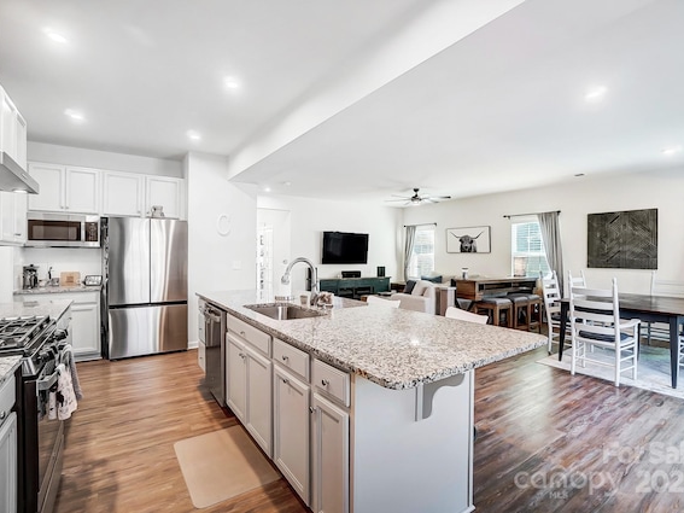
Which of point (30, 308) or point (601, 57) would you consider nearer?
point (601, 57)

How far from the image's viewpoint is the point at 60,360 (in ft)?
6.01

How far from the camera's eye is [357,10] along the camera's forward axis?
202 cm

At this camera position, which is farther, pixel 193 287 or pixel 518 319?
pixel 518 319

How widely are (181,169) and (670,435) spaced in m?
6.03

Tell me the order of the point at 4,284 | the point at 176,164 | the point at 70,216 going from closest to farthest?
the point at 4,284
the point at 70,216
the point at 176,164

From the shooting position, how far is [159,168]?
5191mm

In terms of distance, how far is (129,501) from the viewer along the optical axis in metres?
1.87

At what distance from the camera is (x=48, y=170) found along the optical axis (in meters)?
4.23

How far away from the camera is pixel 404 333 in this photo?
1.89m

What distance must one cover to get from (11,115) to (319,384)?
2994 millimetres

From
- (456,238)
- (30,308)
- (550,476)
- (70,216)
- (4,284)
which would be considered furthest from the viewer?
(456,238)

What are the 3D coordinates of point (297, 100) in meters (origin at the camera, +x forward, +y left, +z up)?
(3.19, 0.40, 1.38)

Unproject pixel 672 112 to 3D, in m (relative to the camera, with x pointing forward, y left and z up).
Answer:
(3.04, -2.80, 1.22)

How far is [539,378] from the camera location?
3.69m

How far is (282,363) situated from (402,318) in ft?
2.80

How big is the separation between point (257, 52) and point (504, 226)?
19.9 ft

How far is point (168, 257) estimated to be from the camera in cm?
459

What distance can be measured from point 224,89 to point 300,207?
4752 mm

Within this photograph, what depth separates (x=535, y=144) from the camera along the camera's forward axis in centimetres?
389

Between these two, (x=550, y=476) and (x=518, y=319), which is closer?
(x=550, y=476)

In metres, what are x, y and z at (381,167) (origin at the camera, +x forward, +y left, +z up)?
(4.88, -0.54, 1.21)

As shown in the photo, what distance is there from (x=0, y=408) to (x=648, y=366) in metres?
5.44
